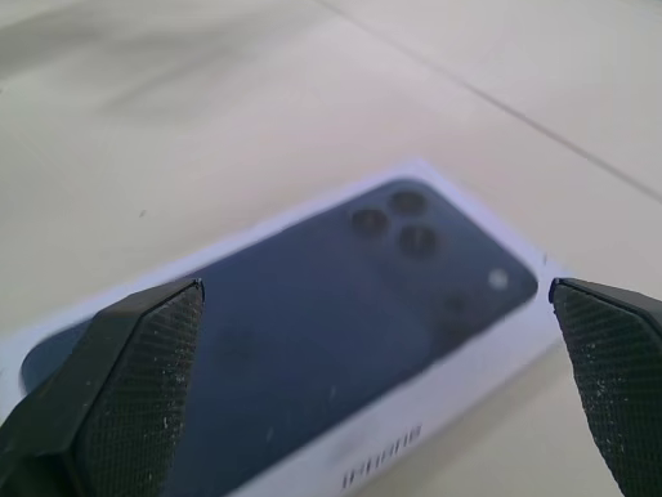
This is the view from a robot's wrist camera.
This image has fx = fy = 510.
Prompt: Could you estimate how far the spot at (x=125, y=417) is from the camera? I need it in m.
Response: 0.065 m or so.

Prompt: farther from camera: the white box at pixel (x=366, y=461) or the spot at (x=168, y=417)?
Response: The white box at pixel (x=366, y=461) is deeper.

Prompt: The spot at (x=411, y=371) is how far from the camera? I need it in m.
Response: 0.161 m or so.

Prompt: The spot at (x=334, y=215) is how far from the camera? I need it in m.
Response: I'd say 0.218 m.

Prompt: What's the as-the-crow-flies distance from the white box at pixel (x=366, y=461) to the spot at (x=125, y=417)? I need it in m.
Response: Best guess: 0.099 m.

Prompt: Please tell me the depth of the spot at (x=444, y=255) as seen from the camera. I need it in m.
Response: It's 0.197 m away.

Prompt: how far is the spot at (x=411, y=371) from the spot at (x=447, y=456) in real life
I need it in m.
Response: Around 0.027 m, point to point.

